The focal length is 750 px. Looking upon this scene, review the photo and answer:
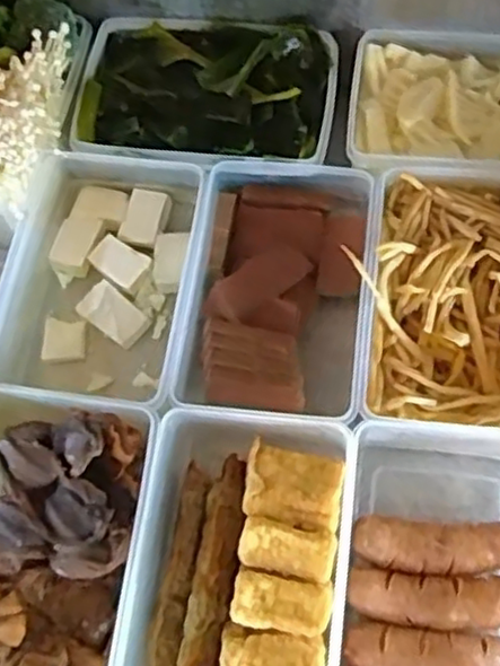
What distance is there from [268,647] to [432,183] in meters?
0.33

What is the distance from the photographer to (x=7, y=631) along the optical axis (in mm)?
448

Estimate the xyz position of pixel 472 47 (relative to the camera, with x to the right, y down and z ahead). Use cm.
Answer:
(17.7, -22.7, 58.0)

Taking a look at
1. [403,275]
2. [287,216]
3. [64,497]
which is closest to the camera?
[64,497]

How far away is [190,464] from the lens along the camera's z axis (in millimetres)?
513

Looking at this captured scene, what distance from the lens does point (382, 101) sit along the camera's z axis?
0.58 meters

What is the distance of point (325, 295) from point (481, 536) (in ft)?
0.65

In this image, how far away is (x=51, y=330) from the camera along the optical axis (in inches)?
22.03

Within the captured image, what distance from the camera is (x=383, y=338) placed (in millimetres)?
498

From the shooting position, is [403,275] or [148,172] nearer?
[403,275]

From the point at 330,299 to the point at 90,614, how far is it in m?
0.27

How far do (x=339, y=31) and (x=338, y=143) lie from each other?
97mm

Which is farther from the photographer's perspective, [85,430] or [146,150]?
[146,150]

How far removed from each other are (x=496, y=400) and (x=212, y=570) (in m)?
0.21

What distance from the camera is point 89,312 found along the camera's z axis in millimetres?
549

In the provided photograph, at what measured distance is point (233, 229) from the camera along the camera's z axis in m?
0.56

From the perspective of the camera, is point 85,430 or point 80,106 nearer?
point 85,430

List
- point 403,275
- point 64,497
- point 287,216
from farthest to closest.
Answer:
1. point 287,216
2. point 403,275
3. point 64,497

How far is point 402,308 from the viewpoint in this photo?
0.51 m

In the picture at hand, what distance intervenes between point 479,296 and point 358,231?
0.341ft

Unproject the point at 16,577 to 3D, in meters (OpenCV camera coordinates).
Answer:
(-0.140, 0.146, 0.465)

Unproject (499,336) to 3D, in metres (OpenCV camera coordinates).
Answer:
(0.168, 0.002, 0.499)

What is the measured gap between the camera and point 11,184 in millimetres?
514
